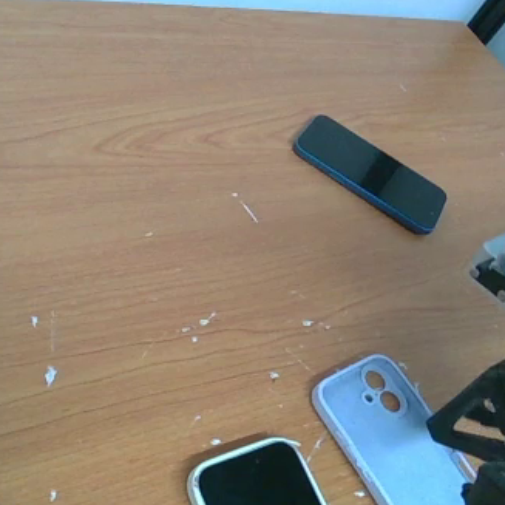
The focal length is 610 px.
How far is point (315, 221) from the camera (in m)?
0.510
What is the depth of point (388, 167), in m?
0.567
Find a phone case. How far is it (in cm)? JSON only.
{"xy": [414, 476], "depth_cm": 39.7}
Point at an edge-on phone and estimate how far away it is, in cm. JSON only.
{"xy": [338, 152], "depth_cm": 55.9}
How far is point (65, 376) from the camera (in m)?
0.368
